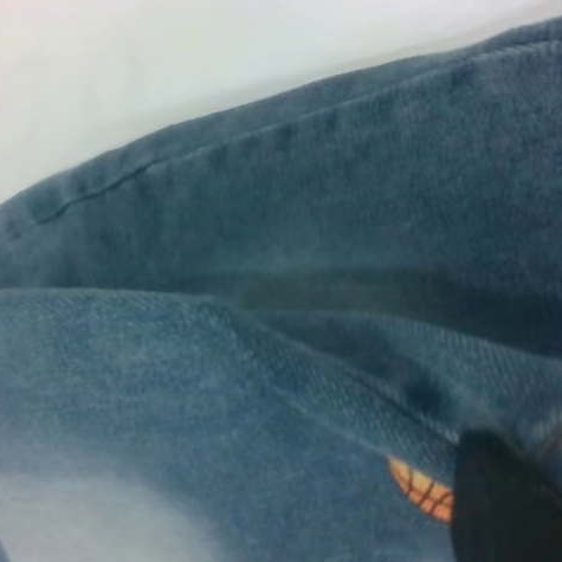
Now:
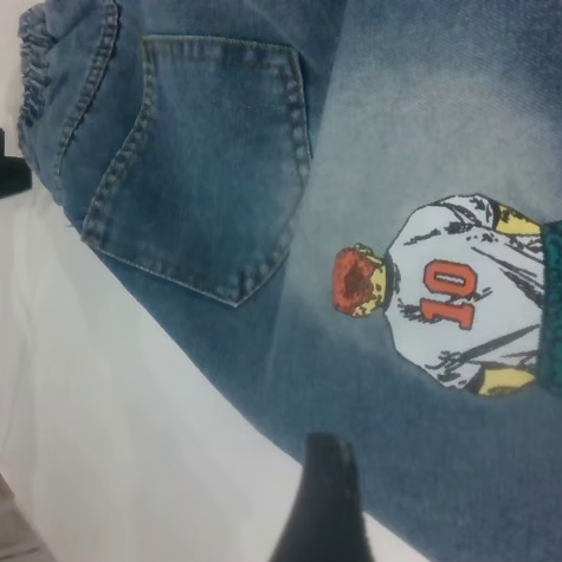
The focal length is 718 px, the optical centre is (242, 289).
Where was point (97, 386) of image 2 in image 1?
out of view
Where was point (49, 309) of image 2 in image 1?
out of view
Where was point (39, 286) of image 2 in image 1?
out of view
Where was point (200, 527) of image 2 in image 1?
out of view
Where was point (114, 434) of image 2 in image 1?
out of view
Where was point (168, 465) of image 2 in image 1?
out of view
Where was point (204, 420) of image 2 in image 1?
out of view
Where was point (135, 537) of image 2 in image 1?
out of view
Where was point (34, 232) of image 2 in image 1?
out of view
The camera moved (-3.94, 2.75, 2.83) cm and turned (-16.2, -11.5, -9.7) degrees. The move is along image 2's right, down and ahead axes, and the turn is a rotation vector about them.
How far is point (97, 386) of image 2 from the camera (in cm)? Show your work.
Same point in image 1: out of view, so can't triangulate
Estimated depth ≈ 48.7 cm
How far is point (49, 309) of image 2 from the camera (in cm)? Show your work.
Same point in image 1: out of view, so can't triangulate
Estimated depth ≈ 54.3 cm
